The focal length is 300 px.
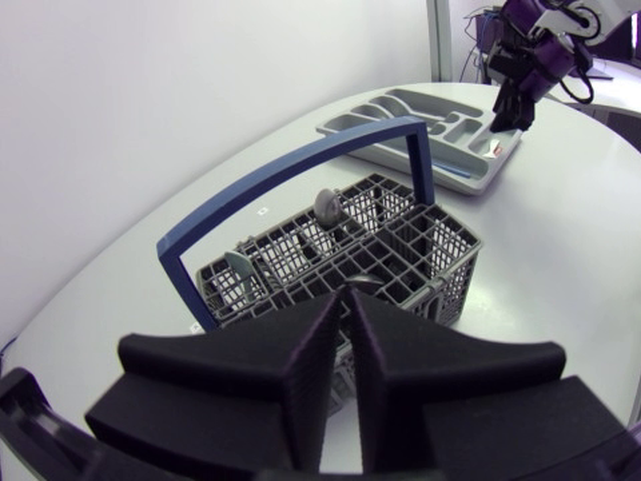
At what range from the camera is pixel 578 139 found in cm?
48.4

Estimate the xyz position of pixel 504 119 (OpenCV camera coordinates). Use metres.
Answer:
(0.268, -0.176, 0.360)

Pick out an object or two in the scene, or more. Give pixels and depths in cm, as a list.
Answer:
- cutlery [331,209]: 27.1 cm

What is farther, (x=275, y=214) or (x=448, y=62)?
(x=448, y=62)

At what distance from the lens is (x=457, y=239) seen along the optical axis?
0.233 meters

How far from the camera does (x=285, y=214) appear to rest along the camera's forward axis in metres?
0.503

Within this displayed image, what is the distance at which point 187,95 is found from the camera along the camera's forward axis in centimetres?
58.4

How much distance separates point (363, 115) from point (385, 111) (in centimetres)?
6.3

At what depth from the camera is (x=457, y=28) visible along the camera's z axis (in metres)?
1.118

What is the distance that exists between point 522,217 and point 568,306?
16.4 centimetres

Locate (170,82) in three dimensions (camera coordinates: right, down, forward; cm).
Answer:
(-34.1, -33.6, 54.1)

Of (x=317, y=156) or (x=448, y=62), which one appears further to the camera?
(x=448, y=62)

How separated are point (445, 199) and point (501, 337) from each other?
0.243 m

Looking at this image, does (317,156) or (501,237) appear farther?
(501,237)

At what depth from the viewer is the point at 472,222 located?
39.8cm

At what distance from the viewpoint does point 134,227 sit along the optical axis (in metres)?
0.591

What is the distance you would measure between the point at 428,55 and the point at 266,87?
86.7 cm

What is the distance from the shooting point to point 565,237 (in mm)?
330
